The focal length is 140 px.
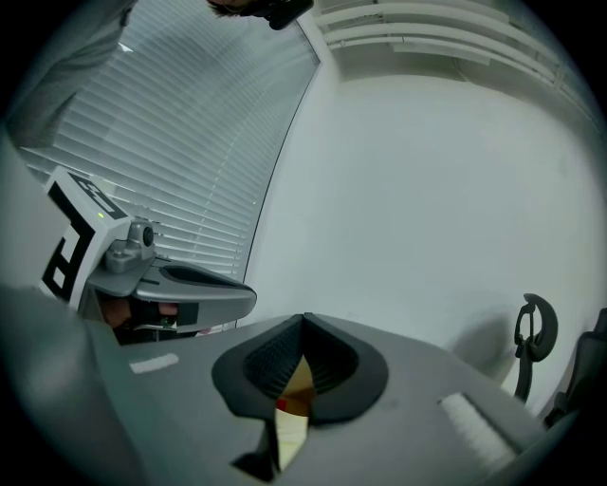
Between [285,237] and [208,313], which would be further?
[285,237]

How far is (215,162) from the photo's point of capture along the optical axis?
31.4 cm

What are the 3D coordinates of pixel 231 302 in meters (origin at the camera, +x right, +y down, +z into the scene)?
(-0.056, 0.047, 0.099)

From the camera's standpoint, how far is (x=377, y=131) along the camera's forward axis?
2.106 ft

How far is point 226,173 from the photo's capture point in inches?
13.59

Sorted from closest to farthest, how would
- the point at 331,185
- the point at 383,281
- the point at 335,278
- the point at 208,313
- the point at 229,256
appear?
the point at 208,313 → the point at 229,256 → the point at 383,281 → the point at 335,278 → the point at 331,185

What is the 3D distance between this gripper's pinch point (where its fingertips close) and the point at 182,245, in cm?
33.8

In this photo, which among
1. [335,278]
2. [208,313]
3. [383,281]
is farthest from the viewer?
[335,278]

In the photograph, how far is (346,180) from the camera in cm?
67.1

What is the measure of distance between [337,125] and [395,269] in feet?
2.991

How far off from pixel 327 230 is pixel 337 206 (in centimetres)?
12.4

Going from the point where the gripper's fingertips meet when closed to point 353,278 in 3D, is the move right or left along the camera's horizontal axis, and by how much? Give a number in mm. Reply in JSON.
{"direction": "right", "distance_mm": 210}

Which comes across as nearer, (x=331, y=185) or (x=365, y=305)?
(x=365, y=305)

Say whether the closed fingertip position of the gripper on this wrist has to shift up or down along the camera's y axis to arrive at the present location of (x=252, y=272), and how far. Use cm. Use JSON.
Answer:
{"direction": "down", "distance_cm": 4.9}

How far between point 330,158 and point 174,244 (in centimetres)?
80.6

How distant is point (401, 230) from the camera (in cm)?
52.0

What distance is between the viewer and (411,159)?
1.778ft

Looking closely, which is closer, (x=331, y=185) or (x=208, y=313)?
(x=208, y=313)

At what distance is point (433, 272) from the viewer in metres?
0.433

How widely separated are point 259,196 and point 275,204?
7.3 cm

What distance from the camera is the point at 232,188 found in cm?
37.1

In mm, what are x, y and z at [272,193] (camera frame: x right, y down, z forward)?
(-108, -164, 468)

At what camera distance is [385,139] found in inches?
24.26

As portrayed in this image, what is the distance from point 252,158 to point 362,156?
0.563 m

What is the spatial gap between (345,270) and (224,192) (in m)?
0.528

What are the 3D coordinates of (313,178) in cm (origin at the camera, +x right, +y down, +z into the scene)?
(4.9, -34.1, 74.6)

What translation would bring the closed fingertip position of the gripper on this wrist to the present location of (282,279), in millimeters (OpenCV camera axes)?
(-91, 115, 508)
